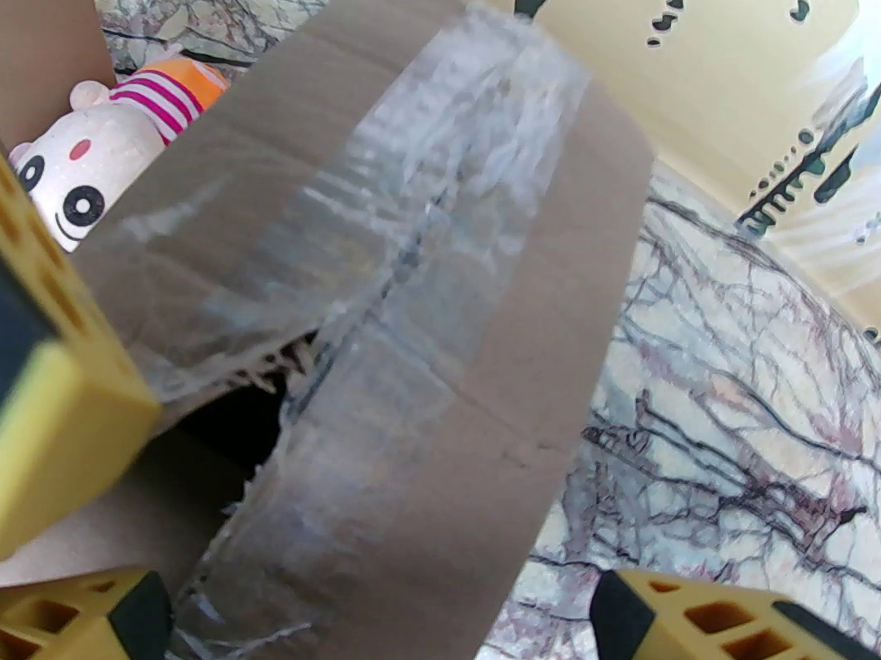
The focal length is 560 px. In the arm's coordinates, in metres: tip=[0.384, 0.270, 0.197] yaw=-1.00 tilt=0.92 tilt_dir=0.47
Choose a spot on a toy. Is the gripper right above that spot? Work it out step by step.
Toy: at (97, 184)
Where the gripper would land: (384, 555)
Gap right in the image ≈ -0.131 m
Gap up in the image ≈ 0.157 m
Image right, in the arm's axes = (cos(yaw), sin(yaw)) = (cos(-1.00), sin(-1.00)) = (0.540, -0.841)
Image up, in the arm's axes = (-sin(yaw), cos(yaw)) = (0.841, 0.540)
Move = gap right × image right + gap up × image up = -0.131 × (0.540, -0.841) + 0.157 × (0.841, 0.540) = (0.061, 0.195) m
Target = tip + move = (0.384, 0.270) + (0.061, 0.195) = (0.445, 0.465) m
Distance to move = √(0.061² + 0.195²) = 0.204 m
Lined up (within 0.02 m)? 0.204 ≥ 0.02, so no
